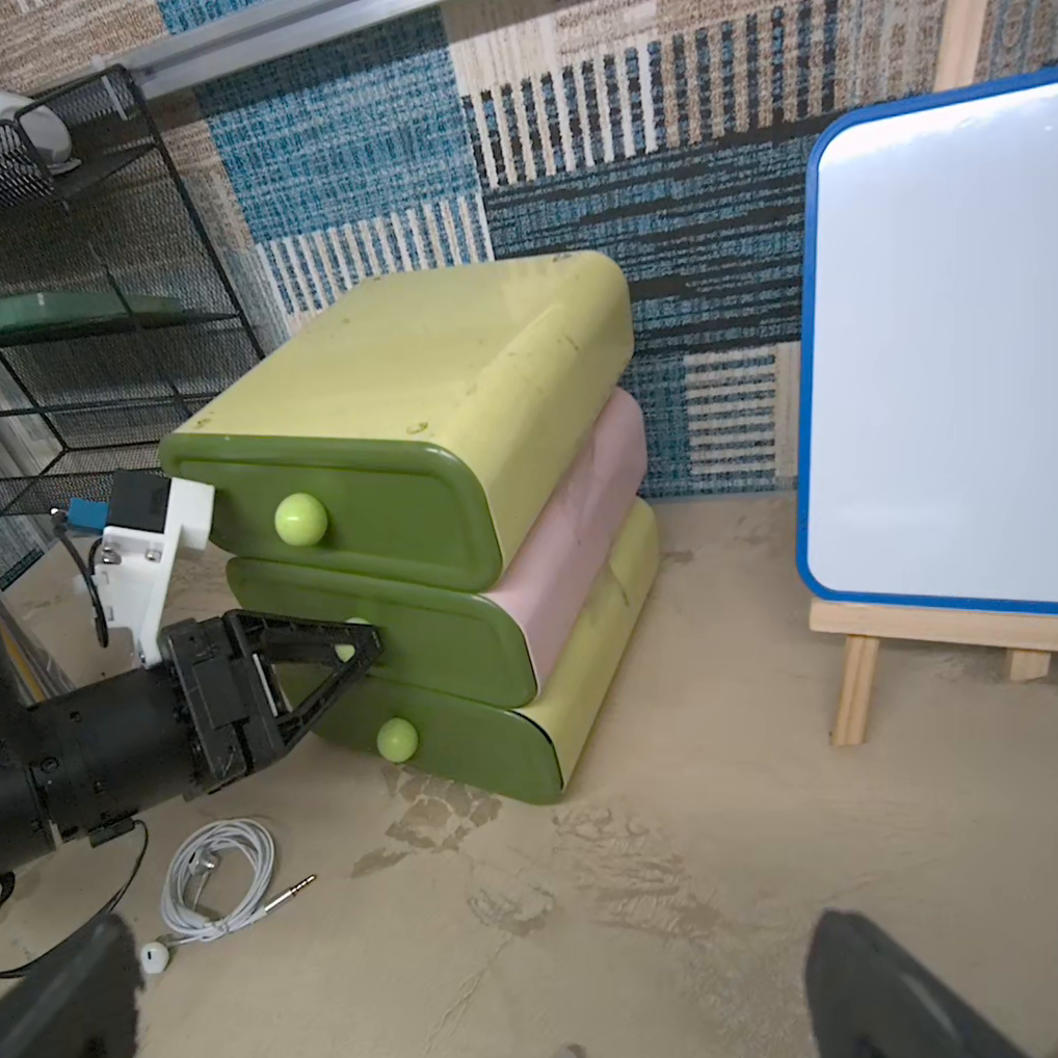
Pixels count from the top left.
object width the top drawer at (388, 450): 9.5 inches
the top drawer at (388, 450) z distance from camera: 11.4 inches
